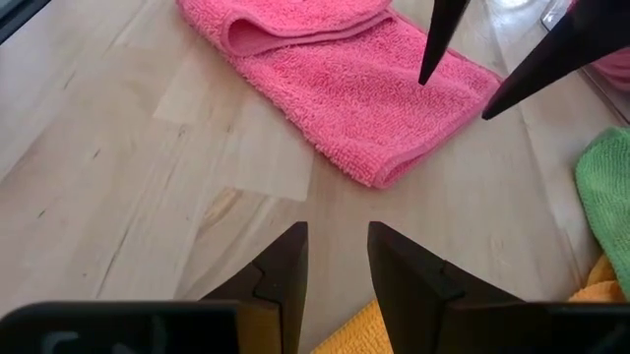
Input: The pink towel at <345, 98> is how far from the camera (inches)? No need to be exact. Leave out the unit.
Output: 8
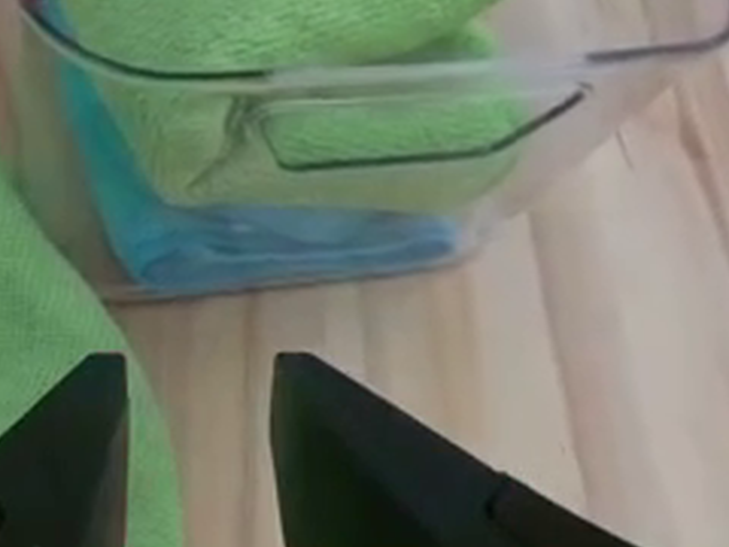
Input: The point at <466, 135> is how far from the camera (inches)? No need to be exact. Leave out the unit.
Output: 9
